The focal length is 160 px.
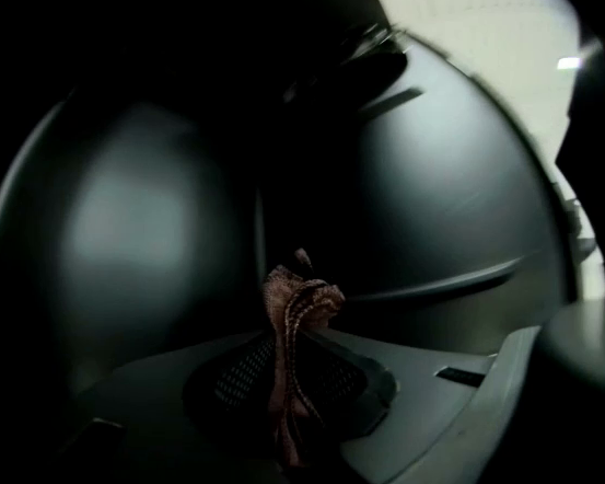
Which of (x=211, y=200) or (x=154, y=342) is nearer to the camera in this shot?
(x=154, y=342)

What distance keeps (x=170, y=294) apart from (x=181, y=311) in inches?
0.83

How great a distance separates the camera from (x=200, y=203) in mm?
174

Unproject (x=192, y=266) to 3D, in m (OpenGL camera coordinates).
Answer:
(-0.117, -0.027, -0.153)

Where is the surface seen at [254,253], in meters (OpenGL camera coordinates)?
(-0.068, -0.016, -0.227)

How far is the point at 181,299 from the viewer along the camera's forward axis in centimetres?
13.6

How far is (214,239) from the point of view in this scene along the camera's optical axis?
0.594ft

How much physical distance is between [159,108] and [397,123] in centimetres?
29.8

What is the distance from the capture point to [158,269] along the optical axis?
0.123m

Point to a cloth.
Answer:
(304, 296)

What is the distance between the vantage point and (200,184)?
17.7cm

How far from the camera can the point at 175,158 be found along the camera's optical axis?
15.3 cm

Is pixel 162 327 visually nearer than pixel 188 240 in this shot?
Yes

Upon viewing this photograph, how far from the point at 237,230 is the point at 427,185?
22.4 centimetres

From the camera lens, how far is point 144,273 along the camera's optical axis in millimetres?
112

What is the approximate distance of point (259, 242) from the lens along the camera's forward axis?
237mm

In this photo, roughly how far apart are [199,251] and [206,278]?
32 millimetres
